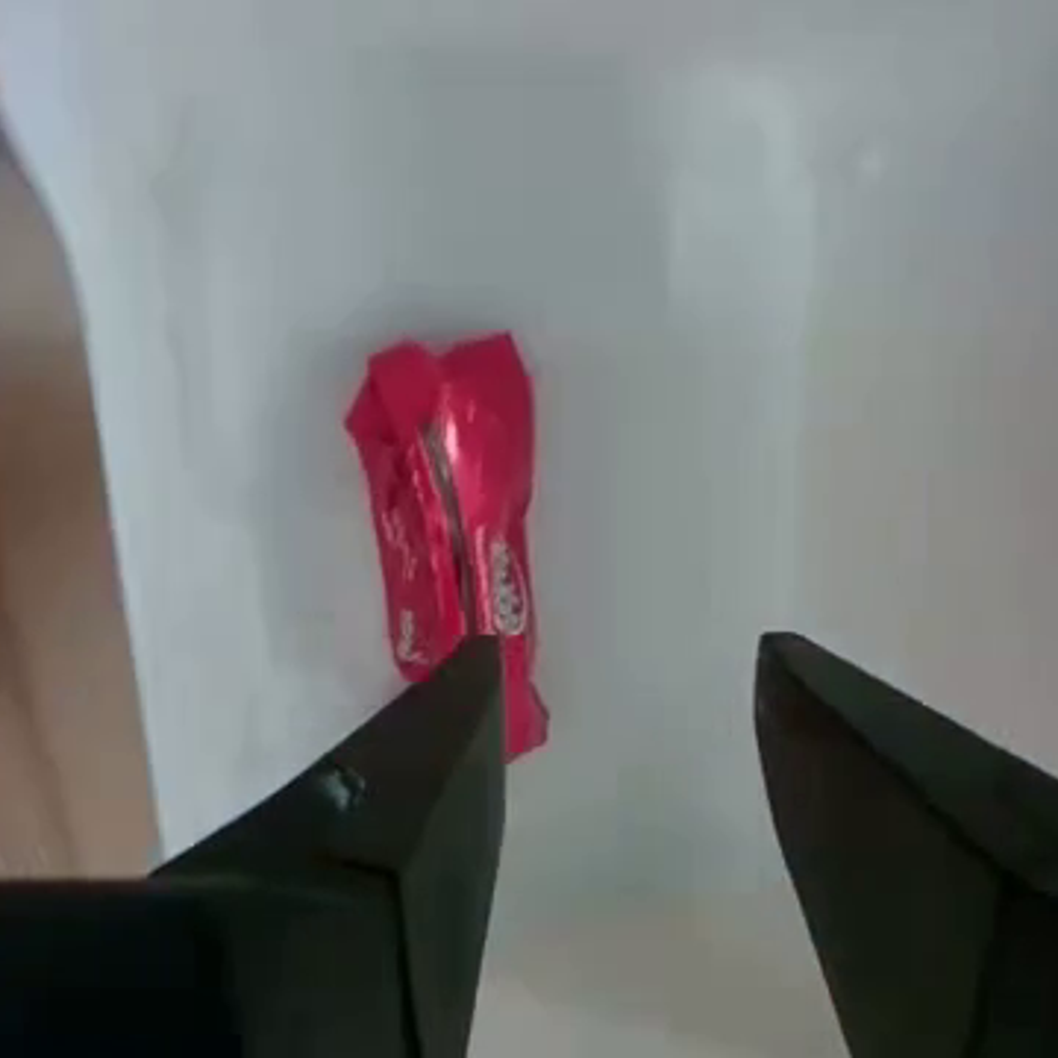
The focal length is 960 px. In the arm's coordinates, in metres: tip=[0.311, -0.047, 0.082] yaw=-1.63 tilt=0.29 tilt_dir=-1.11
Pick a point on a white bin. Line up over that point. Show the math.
White bin: at (809, 210)
Spot straight below the gripper: (526, 544)
Gap right in the picture ≈ 0.060 m
Gap up in the picture ≈ 0.062 m
Picture right, in the arm's axes = (cos(yaw), sin(yaw)) = (cos(-1.63), sin(-1.63)) = (-0.059, -0.998)
Picture up, in the arm's axes = (-sin(yaw), cos(yaw)) = (0.998, -0.059)
Move = gap right · picture right + gap up · picture up = 0.060 · (-0.059, -0.998) + 0.062 · (0.998, -0.059) = (0.058, -0.064) m
Target = tip + move = (0.311, -0.047) + (0.058, -0.064) = (0.369, -0.111) m
Distance to move = √(0.058² + (-0.064)²) = 0.086 m
Lined up to begin with (within 0.02 m)? 0.086 ≥ 0.02, so no
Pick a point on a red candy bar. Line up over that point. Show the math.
Red candy bar: at (442, 424)
Spot straight below the gripper: (526, 544)
Gap right in the picture ≈ -0.015 m
Gap up in the picture ≈ 0.023 m
Picture right, in the arm's axes = (cos(yaw), sin(yaw)) = (cos(-1.63), sin(-1.63)) = (-0.059, -0.998)
Picture up, in the arm's axes = (-sin(yaw), cos(yaw)) = (0.998, -0.059)
Move = gap right · picture right + gap up · picture up = -0.015 · (-0.059, -0.998) + 0.023 · (0.998, -0.059) = (0.024, 0.014) m
Target = tip + move = (0.311, -0.047) + (0.024, 0.014) = (0.335, -0.033) m
Distance to move = √(0.024² + 0.014²) = 0.028 m
Lined up to begin with (within 0.02 m)? 0.028 ≥ 0.02, so no
